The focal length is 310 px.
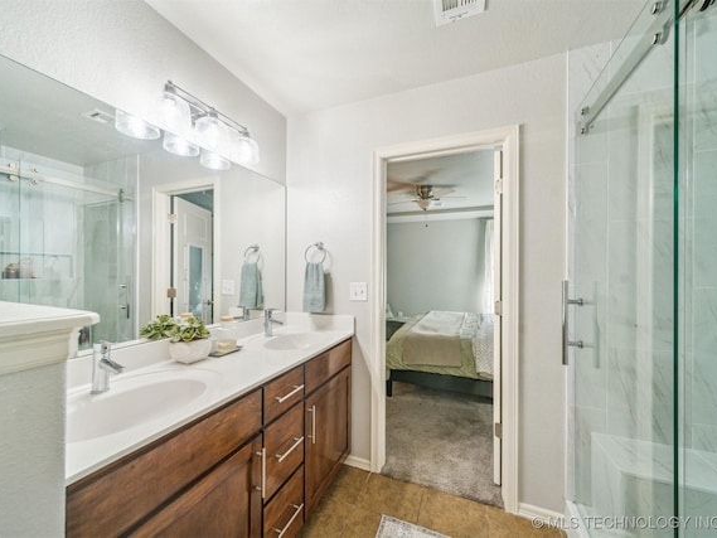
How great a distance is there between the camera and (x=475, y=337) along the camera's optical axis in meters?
3.04

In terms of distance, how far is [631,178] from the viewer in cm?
132

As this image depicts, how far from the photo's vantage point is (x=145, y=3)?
1272 mm

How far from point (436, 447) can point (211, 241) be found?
6.58ft

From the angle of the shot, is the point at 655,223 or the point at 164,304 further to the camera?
the point at 164,304

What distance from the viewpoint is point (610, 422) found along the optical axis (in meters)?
1.40

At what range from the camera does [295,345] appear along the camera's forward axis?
193 cm

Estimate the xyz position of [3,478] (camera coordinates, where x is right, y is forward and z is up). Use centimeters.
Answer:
(-48, 42, -28)

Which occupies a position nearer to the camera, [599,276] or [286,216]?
[599,276]

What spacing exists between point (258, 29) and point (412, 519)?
2475 mm

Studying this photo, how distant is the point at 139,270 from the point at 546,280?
193 cm

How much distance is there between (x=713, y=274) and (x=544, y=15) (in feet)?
4.06

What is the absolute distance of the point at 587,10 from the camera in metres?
1.33

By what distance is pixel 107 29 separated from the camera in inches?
45.2

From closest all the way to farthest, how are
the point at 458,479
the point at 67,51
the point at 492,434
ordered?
the point at 67,51 < the point at 458,479 < the point at 492,434

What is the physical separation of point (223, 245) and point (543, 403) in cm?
193

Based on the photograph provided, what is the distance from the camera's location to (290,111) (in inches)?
83.6

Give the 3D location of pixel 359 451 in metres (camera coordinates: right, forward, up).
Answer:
(0.01, 1.98, -1.17)

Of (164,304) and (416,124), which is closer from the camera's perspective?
(164,304)

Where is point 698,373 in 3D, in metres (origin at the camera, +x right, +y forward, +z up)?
(1.27, 1.15, -0.39)

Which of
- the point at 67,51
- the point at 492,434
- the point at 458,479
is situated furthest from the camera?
the point at 492,434

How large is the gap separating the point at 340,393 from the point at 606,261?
1.53 metres

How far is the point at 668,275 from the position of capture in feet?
3.65
